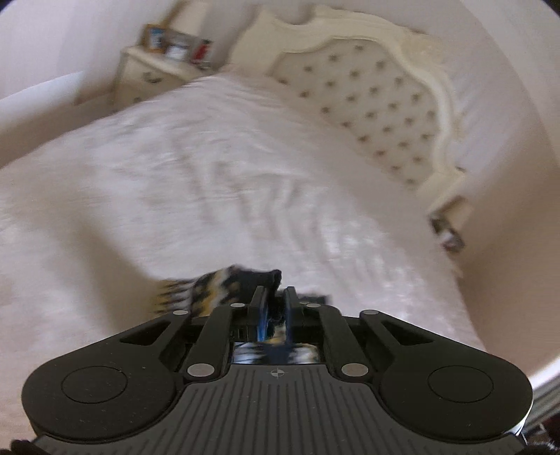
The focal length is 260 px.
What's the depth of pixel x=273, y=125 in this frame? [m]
Roughly 1.017 m.

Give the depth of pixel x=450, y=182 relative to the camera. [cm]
Roughly 149.8 cm from the viewpoint.

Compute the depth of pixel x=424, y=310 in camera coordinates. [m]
Around 0.823 m.

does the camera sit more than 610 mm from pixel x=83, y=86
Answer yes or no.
Yes

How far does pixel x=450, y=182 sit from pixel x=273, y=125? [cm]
Estimated: 131.8 cm.

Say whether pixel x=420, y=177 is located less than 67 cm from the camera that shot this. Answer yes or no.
No

